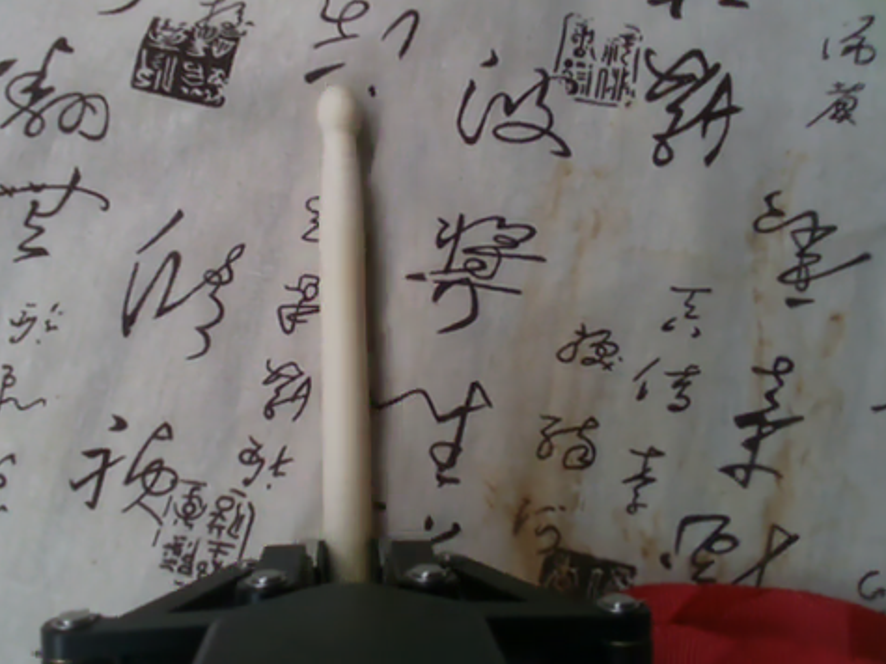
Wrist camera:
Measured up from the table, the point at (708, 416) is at 0 mm.
